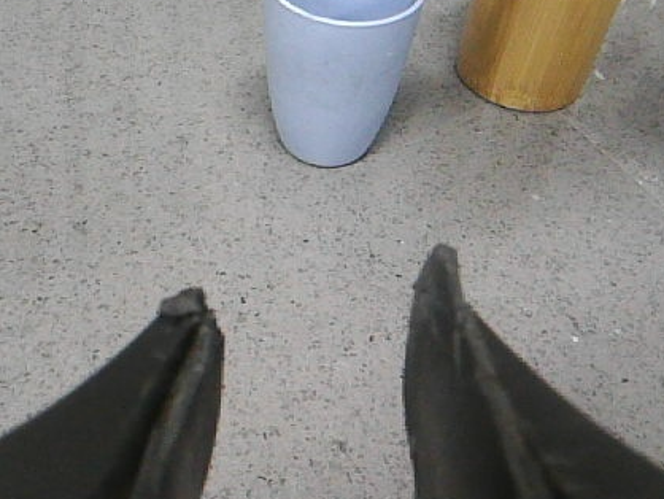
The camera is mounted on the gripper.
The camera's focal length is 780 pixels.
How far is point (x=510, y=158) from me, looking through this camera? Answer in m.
I'd estimate 0.446 m.
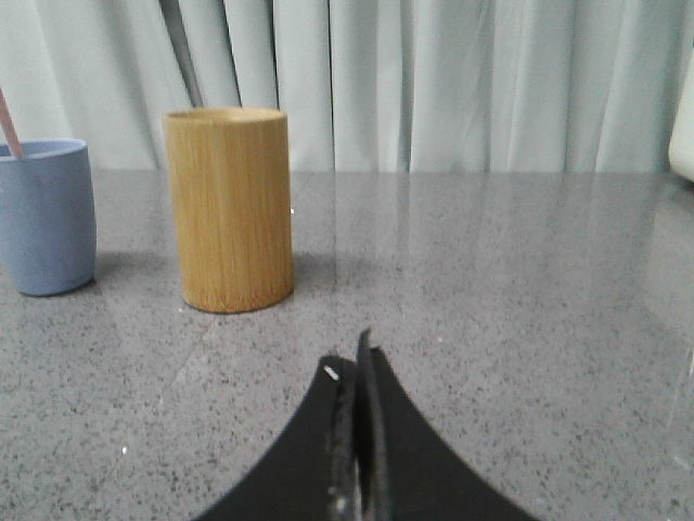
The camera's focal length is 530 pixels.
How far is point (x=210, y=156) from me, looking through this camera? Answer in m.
I'd estimate 0.325 m.
